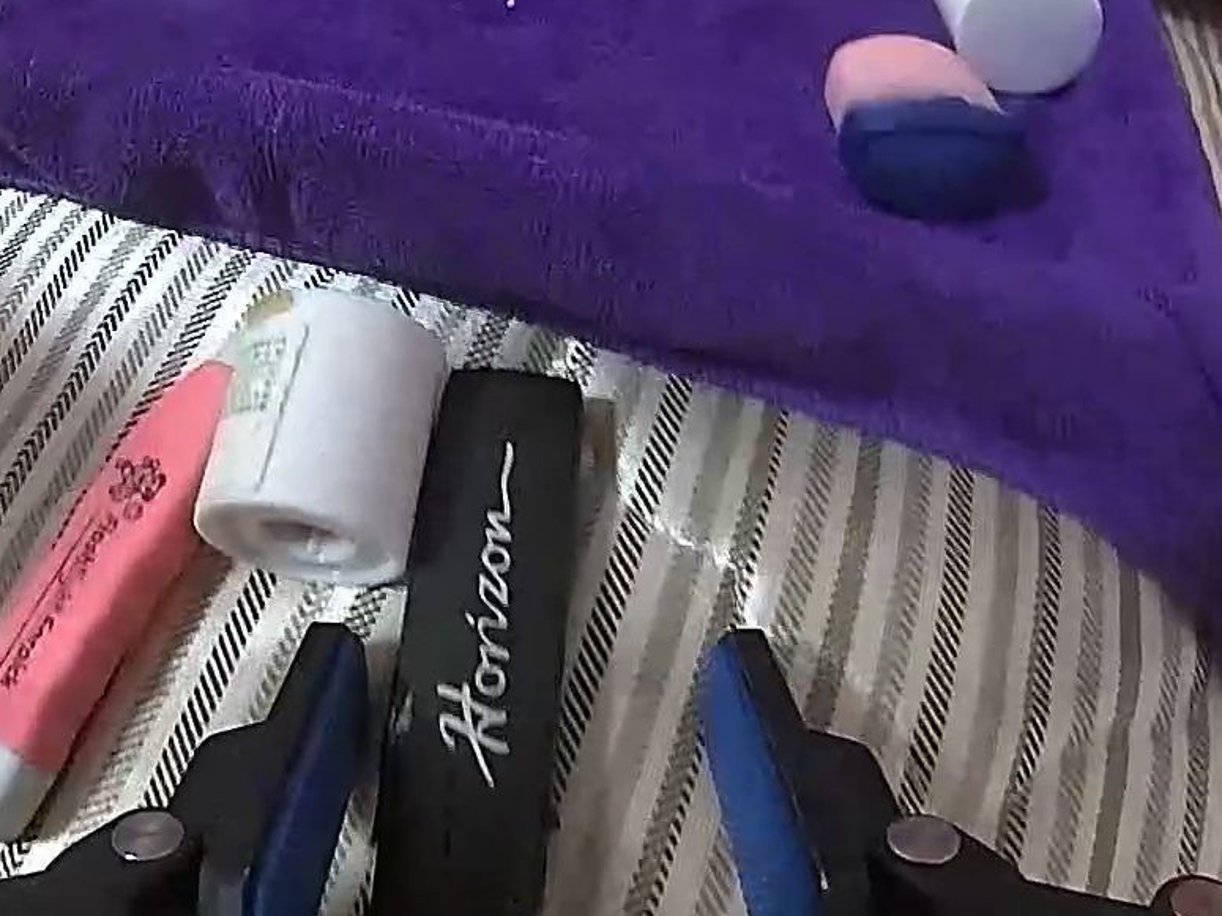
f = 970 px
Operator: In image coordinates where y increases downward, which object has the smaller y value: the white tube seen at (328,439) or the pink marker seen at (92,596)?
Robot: the white tube
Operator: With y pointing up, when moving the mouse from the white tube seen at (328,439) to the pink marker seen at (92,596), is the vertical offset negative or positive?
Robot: negative
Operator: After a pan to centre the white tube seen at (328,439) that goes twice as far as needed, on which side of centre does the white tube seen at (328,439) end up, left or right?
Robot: right
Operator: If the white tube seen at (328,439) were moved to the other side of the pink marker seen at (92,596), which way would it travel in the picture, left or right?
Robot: left
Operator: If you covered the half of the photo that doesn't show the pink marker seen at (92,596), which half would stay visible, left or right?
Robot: left
